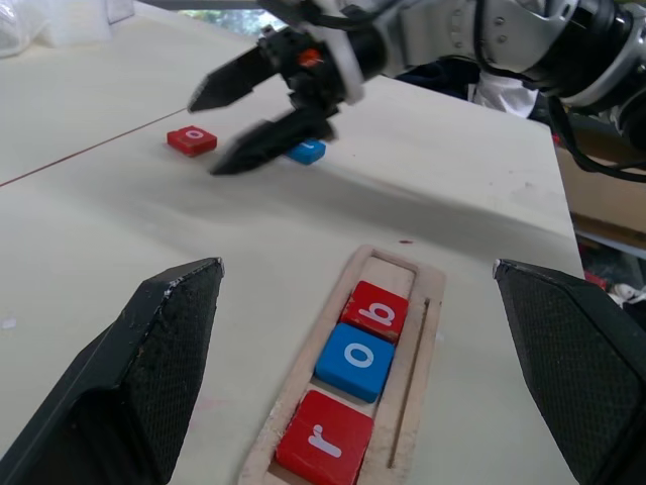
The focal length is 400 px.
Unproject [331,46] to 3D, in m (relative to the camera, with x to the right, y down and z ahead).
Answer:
(0.005, -0.129, 0.255)

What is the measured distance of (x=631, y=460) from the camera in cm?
6.0

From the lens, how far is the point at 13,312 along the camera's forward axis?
18.8cm

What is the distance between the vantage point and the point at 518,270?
3.70 inches

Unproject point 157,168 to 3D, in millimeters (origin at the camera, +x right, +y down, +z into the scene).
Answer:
(-129, -61, 308)

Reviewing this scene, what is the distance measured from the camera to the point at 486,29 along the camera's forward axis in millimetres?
249

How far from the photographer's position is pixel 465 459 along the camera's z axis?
174mm

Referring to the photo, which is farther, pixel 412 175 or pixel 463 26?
pixel 412 175

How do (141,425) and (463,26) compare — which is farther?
(463,26)

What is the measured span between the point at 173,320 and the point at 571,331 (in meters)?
0.073

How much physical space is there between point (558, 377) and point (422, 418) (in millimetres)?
124

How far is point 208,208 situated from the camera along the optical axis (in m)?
0.280

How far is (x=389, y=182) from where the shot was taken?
1.198 feet

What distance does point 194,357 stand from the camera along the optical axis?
0.081m

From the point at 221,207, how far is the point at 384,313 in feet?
0.454

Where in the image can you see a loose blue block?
(306,152)

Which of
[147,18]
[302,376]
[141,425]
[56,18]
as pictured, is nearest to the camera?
[141,425]

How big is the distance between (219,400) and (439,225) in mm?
222
